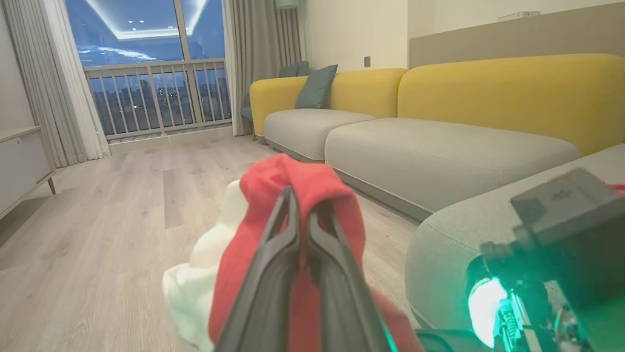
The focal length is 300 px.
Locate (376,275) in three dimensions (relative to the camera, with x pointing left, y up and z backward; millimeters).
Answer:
(-219, -343, -1046)

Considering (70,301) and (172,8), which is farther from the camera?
(172,8)

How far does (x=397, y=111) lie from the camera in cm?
218.7

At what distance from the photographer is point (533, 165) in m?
1.010

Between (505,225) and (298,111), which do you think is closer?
(505,225)

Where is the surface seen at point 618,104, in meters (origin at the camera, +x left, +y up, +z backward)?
(-1.225, 0.282, -1.116)

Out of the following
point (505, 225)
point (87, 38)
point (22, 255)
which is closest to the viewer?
point (505, 225)

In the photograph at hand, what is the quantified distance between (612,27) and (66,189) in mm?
3559

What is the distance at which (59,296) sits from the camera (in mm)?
1081

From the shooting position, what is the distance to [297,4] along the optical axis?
3.785 meters

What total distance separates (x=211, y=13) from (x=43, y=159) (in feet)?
9.153

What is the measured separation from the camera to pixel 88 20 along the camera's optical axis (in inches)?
126.15

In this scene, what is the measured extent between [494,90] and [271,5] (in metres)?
3.328

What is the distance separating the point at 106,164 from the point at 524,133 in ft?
11.550

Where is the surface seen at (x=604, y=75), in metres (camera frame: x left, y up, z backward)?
(-1.152, 0.393, -1.097)

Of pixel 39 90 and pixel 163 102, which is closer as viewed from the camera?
pixel 39 90

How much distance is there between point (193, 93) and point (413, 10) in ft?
9.519

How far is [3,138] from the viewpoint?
1.473m

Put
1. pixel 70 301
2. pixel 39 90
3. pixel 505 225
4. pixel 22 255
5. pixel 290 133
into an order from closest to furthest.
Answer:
pixel 505 225
pixel 70 301
pixel 22 255
pixel 290 133
pixel 39 90

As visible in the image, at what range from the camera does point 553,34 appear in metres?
1.448

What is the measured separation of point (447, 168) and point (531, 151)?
30.0cm

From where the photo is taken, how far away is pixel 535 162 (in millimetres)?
1019

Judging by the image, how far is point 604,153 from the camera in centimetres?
94.0
